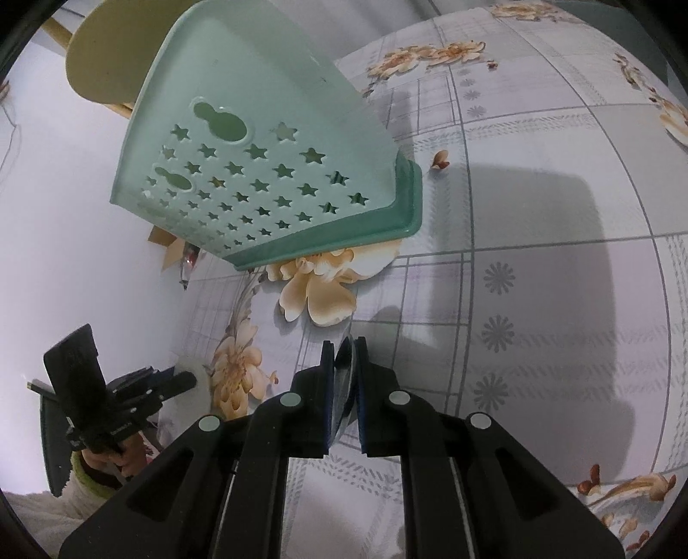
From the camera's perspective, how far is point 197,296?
28.7 centimetres

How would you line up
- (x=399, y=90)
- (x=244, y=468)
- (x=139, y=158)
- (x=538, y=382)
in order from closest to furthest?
(x=244, y=468) < (x=538, y=382) < (x=139, y=158) < (x=399, y=90)

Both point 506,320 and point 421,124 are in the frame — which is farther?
point 421,124

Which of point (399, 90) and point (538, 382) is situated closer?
point (538, 382)

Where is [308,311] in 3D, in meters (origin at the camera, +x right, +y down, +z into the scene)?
(-0.020, 0.018, 0.162)

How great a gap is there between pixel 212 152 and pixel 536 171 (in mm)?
157

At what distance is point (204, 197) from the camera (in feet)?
0.433

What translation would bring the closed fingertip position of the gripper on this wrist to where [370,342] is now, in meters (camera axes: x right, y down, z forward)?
(0.013, -0.008, -0.003)

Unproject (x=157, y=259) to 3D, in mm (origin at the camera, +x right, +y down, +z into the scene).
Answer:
(-1041, -134, 1232)

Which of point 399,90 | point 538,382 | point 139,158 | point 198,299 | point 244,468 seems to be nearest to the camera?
point 244,468

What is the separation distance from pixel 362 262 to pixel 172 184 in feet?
0.395

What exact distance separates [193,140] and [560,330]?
168mm

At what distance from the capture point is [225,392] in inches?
7.29

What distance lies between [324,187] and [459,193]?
71 millimetres

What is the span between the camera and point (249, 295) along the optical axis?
21.2cm

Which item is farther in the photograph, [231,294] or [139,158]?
[231,294]

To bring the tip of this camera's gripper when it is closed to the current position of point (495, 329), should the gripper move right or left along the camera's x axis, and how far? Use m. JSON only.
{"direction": "right", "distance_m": 0.060}

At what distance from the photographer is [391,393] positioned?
0.083 metres

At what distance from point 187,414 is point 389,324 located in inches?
9.07

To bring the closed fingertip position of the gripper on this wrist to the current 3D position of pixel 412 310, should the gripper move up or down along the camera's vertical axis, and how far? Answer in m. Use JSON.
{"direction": "up", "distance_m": 0.024}

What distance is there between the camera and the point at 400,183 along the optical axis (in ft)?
0.415

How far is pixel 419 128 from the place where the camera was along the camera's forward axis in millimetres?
165

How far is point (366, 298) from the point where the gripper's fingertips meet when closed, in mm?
33

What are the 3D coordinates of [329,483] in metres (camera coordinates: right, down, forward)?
(-0.006, 0.102, 0.107)

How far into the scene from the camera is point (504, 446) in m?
0.055

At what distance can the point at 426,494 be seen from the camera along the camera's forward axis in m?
0.044

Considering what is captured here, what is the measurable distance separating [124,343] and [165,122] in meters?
1.532
